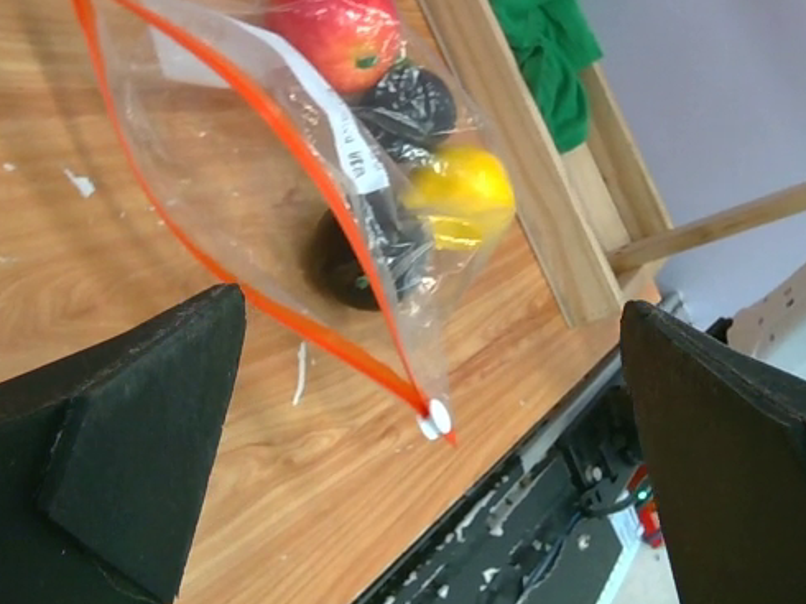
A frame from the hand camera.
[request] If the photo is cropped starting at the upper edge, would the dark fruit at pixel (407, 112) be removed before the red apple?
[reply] No
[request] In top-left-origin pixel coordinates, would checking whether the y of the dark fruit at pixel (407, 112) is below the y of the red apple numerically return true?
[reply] No
